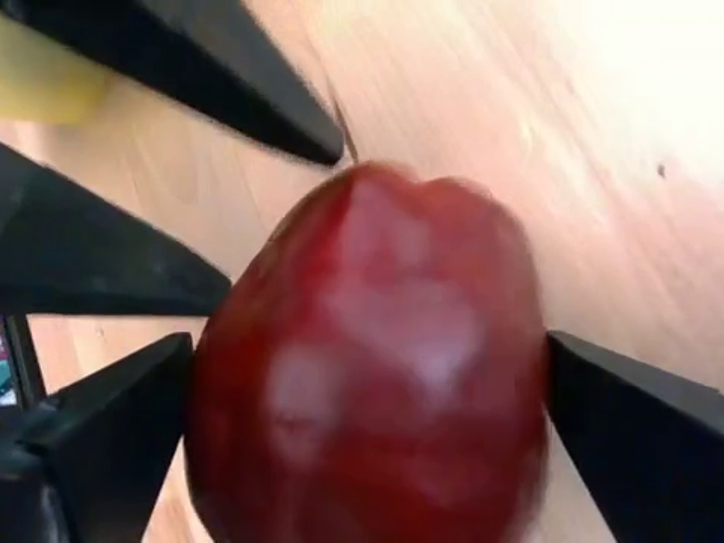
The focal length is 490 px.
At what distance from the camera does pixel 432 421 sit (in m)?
0.074

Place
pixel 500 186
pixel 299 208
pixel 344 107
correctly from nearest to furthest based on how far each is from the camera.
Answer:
pixel 299 208 → pixel 500 186 → pixel 344 107

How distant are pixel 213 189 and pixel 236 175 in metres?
0.012

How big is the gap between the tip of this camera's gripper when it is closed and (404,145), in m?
0.061

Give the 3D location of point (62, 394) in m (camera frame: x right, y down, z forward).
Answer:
(-0.048, 0.020, 0.074)

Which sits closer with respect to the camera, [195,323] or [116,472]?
[116,472]

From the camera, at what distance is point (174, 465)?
0.193m

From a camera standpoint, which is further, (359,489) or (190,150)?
(190,150)

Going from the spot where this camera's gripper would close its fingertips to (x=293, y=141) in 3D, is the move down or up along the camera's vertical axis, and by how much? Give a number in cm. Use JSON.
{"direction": "up", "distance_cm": 4.1}

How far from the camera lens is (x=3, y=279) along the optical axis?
0.092 meters

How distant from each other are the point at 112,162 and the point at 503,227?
0.182 meters

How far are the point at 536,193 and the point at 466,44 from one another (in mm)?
43

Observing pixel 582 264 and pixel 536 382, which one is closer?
pixel 536 382

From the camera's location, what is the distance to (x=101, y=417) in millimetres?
69

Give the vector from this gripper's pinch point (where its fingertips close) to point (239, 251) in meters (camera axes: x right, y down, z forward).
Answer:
(-0.044, -0.026, 0.062)

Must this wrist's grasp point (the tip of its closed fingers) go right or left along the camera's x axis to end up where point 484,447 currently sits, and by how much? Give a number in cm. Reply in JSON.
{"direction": "right", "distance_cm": 1.8}

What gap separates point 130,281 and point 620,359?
0.329 feet

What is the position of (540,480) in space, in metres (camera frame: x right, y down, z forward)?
(0.034, 0.040, 0.096)

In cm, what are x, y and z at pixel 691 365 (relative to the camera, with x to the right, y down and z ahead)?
(6.7, 1.9, 10.6)

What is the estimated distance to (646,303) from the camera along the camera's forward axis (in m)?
0.109

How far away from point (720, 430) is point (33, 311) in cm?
12.2

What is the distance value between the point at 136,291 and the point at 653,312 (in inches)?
4.43

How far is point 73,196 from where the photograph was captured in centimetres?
11.3

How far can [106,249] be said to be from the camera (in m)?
0.109

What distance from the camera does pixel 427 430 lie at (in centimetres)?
7.4

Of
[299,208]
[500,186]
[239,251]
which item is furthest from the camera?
[239,251]

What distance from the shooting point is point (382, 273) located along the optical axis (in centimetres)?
8.1
